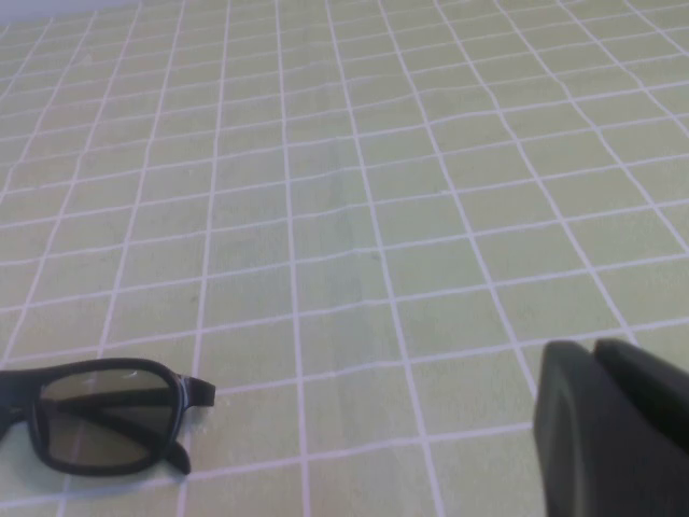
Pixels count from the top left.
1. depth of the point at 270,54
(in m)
0.556
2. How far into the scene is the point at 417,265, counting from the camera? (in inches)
13.4
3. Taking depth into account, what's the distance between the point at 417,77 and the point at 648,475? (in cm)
45.6
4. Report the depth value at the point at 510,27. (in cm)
52.9
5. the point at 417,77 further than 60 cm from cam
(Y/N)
N.
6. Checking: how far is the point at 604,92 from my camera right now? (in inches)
17.3
